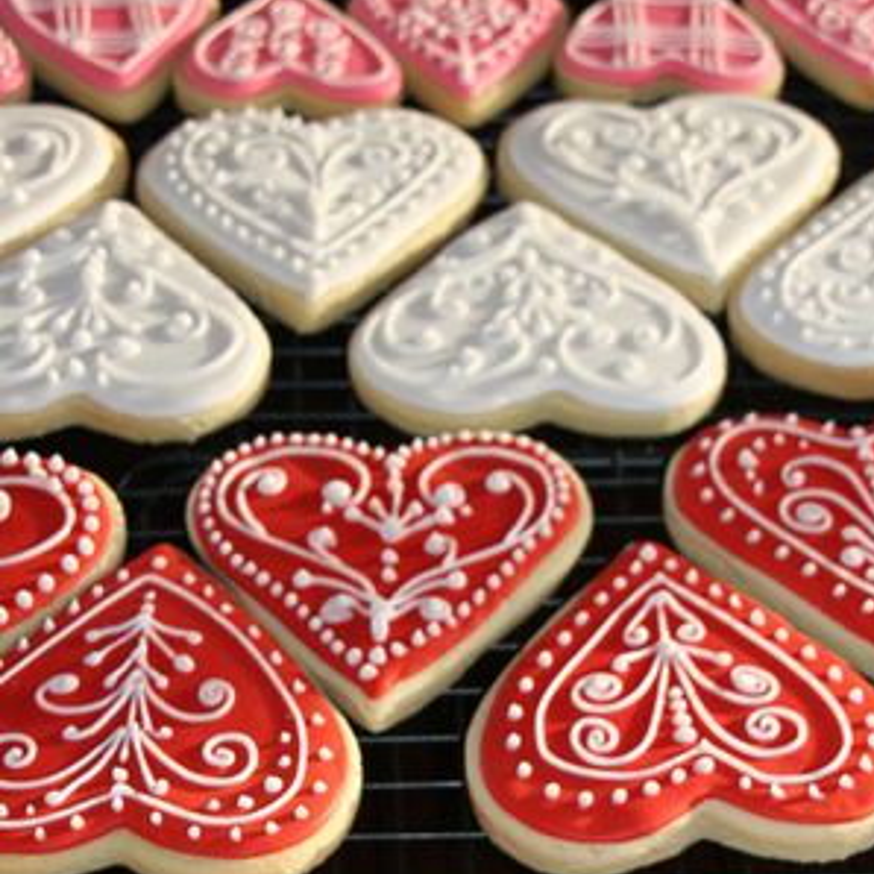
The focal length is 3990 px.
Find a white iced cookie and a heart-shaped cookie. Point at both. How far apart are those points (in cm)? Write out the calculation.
White iced cookie: pixel (535, 338), depth ≈ 95.2 cm
Heart-shaped cookie: pixel (678, 731), depth ≈ 88.1 cm
Offset across the image ≈ 9.6 cm
Depth offset = 95.2 − 88.1 = 7.1 cm
Straight-line distance = √(offset across the image² + depth offset²) = √(9.6² + 7.1²) = 11.9 cm
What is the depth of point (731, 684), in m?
0.891
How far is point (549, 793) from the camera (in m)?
0.871
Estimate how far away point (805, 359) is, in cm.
95.9
